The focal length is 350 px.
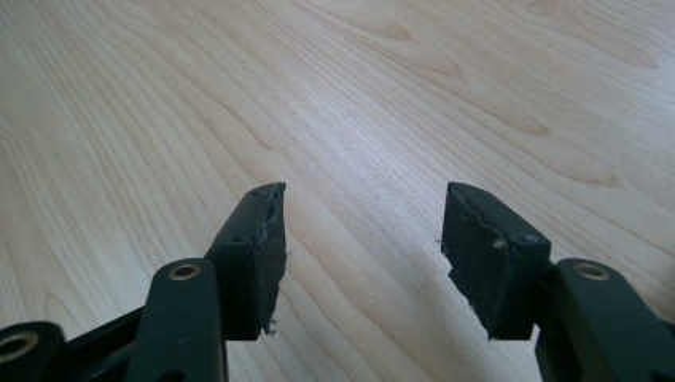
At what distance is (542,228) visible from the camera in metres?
0.14

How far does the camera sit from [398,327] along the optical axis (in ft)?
0.44

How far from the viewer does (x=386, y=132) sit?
0.540 ft

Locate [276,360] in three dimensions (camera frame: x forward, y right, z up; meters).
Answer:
(0.138, -0.024, -0.067)

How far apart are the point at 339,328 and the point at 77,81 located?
22.0cm

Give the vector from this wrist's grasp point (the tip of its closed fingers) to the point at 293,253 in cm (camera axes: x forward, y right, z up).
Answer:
(4.0, -2.7, -1.9)

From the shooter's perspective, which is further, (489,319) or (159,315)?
(489,319)

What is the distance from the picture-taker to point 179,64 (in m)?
0.20

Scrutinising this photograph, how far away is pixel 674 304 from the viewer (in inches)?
4.77

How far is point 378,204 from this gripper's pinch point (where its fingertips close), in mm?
42

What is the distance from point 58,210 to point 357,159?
16.2 cm

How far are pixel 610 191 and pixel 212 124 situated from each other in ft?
0.61

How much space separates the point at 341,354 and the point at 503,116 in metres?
0.12

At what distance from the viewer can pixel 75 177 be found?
189 millimetres

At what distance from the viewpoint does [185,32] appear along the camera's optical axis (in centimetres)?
21.4

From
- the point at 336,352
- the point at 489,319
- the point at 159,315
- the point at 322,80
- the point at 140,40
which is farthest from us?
the point at 140,40

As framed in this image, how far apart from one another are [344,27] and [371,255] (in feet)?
0.42

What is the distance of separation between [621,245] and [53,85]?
12.39 inches

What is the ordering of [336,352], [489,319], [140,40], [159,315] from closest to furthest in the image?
[159,315], [489,319], [336,352], [140,40]

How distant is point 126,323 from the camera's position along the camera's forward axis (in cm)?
6.4

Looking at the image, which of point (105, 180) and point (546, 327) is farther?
point (105, 180)

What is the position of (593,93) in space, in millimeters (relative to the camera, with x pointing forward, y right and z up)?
(154, 116, 45)

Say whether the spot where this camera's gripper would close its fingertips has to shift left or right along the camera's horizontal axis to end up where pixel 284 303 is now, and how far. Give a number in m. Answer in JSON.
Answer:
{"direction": "left", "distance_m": 0.031}

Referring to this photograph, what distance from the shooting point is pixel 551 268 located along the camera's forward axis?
6.9 centimetres

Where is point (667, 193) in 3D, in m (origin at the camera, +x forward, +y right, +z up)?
(0.134, 0.130, 0.000)

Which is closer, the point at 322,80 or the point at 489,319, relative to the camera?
the point at 489,319

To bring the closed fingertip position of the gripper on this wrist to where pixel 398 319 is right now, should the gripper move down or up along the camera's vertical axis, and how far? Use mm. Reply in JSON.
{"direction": "down", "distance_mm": 42}
